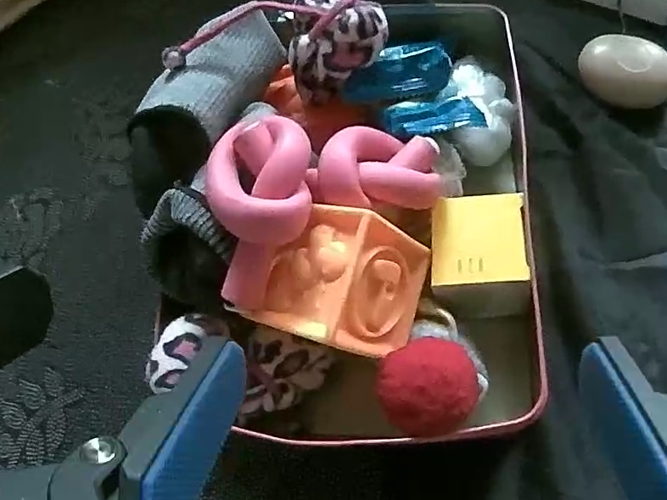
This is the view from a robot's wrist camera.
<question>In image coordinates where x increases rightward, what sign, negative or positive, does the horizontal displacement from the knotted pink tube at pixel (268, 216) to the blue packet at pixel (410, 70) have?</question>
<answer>positive</answer>
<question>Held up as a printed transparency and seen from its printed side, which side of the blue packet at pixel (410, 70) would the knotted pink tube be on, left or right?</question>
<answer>left</answer>
